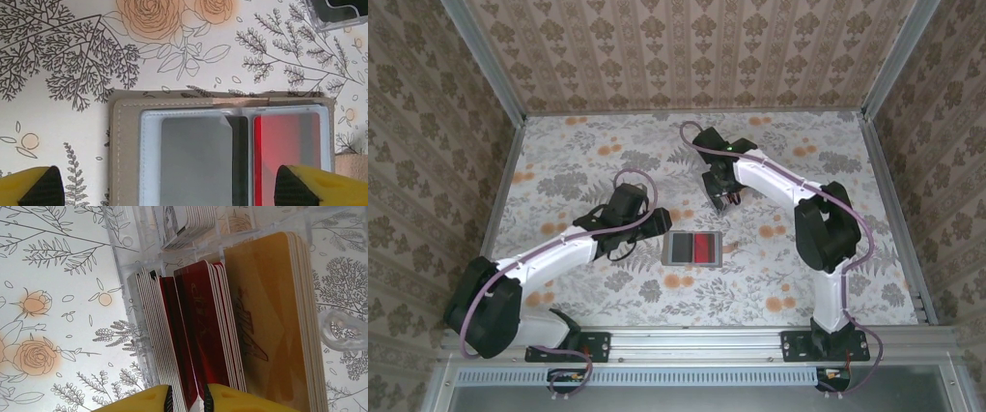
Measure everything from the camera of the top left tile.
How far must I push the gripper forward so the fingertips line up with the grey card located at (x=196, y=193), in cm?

6 centimeters

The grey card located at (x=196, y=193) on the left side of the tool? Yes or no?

no

